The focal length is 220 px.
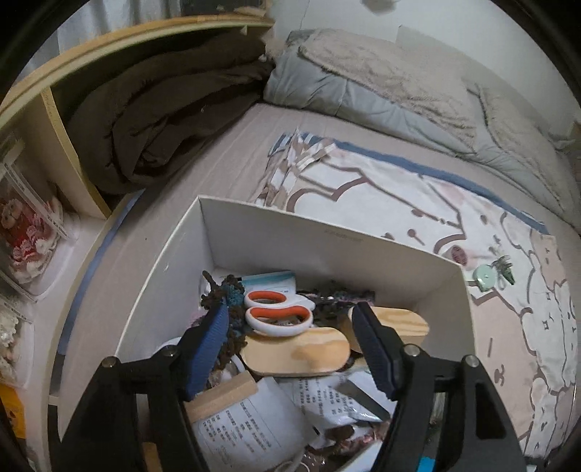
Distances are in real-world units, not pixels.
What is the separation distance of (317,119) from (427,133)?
36.1cm

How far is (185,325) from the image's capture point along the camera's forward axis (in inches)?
7.62

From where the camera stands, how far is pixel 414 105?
1.693 feet

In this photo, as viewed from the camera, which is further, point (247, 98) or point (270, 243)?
point (247, 98)

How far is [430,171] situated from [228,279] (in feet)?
1.559

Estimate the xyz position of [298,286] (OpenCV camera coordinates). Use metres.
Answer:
(0.012, 0.042, 0.255)

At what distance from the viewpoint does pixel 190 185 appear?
36.3cm

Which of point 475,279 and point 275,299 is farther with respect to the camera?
point 475,279

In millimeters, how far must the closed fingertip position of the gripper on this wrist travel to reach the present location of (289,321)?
49

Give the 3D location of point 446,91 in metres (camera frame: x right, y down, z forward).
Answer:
(0.568, -0.568, 0.493)

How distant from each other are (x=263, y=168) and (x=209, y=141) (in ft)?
0.523

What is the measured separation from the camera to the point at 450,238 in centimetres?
33.4

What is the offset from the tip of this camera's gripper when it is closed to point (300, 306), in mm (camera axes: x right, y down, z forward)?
(10, 14, 58)

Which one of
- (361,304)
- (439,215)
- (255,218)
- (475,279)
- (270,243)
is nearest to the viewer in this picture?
(361,304)

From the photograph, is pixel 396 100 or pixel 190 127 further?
pixel 396 100

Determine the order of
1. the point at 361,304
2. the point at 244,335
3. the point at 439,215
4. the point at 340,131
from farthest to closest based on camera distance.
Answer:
the point at 340,131, the point at 439,215, the point at 244,335, the point at 361,304

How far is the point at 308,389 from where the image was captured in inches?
6.01

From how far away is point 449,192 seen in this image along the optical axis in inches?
14.94

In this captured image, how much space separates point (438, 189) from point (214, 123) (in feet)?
1.547

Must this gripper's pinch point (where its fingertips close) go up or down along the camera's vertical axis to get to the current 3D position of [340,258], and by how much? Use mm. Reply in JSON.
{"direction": "up", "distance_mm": 27}

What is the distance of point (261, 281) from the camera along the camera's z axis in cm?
23.5

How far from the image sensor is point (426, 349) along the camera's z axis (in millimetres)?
193

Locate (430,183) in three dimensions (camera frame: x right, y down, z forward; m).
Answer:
(0.299, -0.140, 0.387)

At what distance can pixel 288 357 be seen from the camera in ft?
0.516

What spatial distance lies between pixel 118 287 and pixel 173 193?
0.187 meters

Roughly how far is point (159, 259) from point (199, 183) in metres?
0.270

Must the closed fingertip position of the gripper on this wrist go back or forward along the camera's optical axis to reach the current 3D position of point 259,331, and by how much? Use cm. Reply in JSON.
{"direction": "forward", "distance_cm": 2.6}
